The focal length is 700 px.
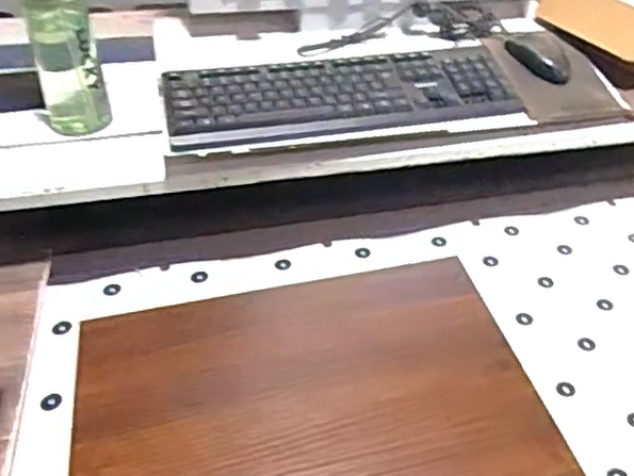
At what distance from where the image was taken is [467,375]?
612 mm

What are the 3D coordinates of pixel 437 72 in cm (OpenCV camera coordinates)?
(15.1, -20.6, 85.3)

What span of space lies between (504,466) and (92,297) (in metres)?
0.519

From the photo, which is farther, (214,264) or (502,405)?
(214,264)

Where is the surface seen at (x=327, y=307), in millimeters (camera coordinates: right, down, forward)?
(11, 67, 688)

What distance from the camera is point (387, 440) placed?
57.1 cm

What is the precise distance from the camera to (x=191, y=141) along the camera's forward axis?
2.627ft

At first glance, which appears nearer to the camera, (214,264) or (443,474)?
(443,474)

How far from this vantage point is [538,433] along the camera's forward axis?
0.562m

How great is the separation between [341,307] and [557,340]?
0.811 ft

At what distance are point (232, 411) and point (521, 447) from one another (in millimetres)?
237

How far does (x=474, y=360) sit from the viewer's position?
0.623 metres

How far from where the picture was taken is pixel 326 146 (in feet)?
2.696

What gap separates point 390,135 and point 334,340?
0.290 meters

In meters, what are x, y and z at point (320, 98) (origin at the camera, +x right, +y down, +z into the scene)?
(0.004, -0.167, 0.827)

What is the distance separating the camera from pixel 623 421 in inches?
26.25

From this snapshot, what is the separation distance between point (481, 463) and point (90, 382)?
334mm

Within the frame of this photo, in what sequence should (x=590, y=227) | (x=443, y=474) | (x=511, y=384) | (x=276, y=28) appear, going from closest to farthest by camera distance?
(x=443, y=474)
(x=511, y=384)
(x=590, y=227)
(x=276, y=28)

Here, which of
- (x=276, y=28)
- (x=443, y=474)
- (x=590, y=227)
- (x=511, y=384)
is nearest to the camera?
(x=443, y=474)

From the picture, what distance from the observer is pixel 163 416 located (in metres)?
0.595

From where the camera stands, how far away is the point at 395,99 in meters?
0.839

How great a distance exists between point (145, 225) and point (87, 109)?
0.191 metres
